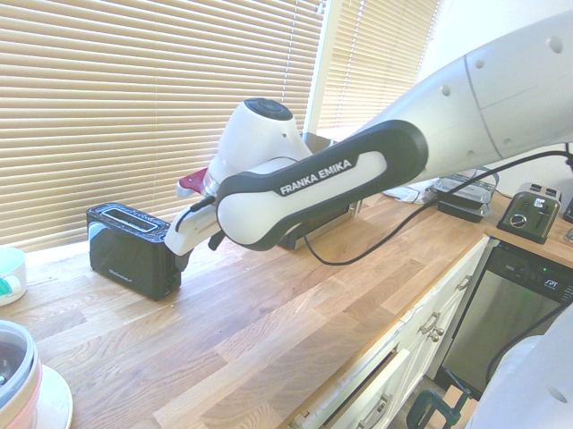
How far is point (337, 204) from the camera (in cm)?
37.0
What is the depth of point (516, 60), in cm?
29.4
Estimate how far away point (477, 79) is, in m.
0.311
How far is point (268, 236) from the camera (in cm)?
41.3
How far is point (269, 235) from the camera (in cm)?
41.3
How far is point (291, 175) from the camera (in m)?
0.378
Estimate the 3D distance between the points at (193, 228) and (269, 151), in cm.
16.2
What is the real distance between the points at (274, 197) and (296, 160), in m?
0.106
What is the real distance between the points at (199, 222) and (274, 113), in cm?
19.4
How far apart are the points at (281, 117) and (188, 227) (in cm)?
20.9
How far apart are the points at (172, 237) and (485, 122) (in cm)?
43.3
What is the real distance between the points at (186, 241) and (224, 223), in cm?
14.3
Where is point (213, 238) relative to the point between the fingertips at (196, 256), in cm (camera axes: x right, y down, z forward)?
3.0, -3.4, 1.5
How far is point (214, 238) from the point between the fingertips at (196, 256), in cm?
4.9
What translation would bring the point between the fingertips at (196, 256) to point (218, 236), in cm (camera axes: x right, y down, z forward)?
4.3, -3.8, 0.5
